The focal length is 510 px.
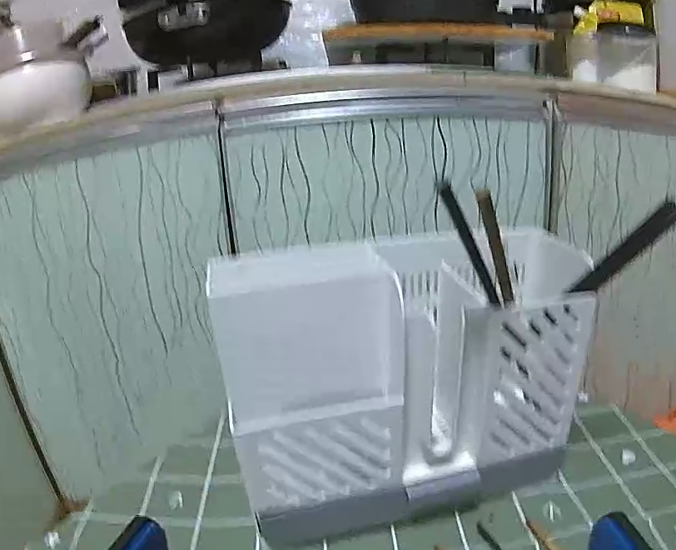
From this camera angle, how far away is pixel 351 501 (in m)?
0.309

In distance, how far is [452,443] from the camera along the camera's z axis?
1.041ft

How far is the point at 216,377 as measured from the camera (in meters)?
0.769

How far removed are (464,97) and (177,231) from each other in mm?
428

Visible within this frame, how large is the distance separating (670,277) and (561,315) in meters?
0.574

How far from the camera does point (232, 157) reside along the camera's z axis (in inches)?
26.36

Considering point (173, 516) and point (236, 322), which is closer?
point (236, 322)

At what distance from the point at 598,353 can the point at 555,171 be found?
12.20 inches

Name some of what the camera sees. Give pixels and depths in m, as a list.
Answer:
- white bowl [34,87]: 0.623 m
- white slotted utensil holder [409,379]: 0.298 m

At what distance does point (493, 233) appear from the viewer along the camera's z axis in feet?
0.810

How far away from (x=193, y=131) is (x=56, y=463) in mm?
657

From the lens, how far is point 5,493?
0.686 m

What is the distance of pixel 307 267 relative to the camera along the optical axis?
0.989 ft

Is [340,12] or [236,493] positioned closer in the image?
[236,493]

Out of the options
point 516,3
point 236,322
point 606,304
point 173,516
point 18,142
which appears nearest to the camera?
point 236,322

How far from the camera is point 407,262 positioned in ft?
1.152

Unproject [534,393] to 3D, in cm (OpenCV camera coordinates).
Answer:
(13.0, 7.6, 31.5)

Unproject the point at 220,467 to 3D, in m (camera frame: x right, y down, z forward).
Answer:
(-0.102, 0.159, 0.404)
